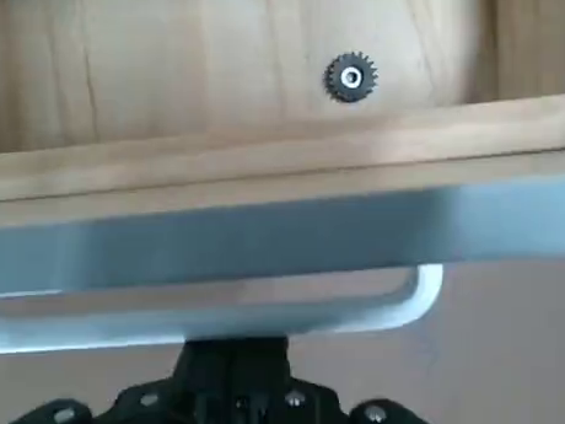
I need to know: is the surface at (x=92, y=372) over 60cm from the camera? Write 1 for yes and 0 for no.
0
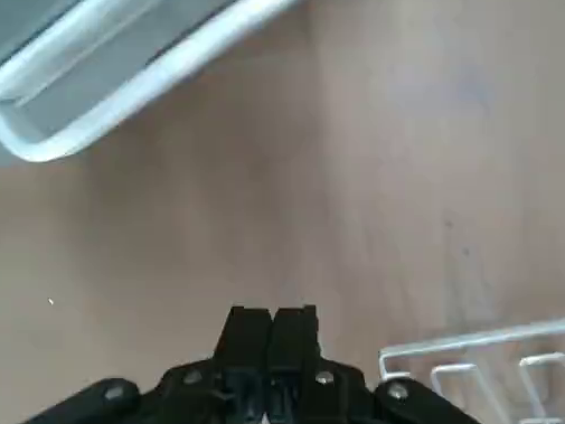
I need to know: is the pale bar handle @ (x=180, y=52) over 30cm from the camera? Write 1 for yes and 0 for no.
0
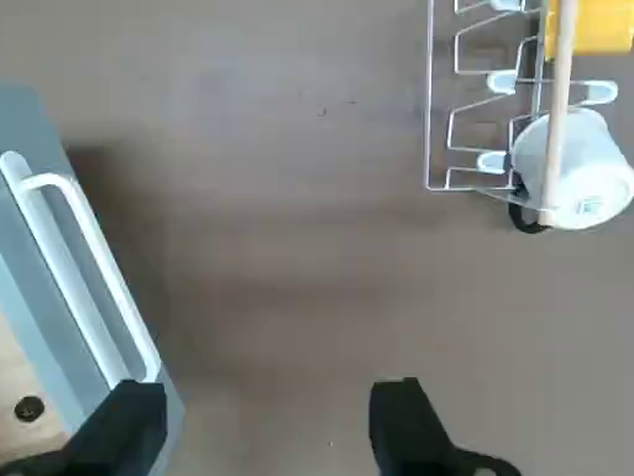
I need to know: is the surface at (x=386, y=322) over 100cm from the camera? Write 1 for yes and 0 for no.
0
